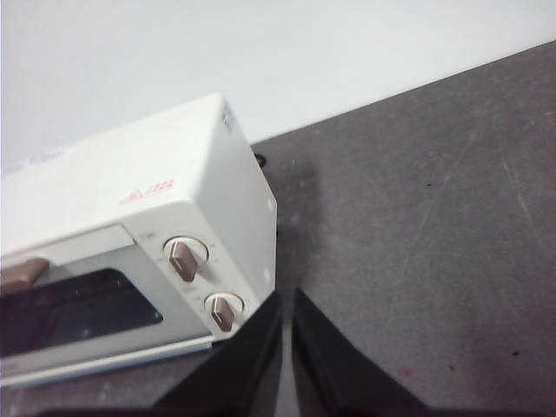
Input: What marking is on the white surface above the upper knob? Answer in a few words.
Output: A small red marking
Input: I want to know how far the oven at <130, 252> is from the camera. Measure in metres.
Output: 0.323
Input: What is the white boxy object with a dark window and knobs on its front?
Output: It is a toy-like toaster oven.
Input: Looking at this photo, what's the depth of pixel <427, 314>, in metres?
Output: 0.375
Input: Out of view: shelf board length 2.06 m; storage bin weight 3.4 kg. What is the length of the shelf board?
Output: The shelf board is 2.06 m long.
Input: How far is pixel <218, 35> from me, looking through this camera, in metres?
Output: 0.661
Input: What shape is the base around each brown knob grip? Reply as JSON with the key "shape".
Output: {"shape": "round"}
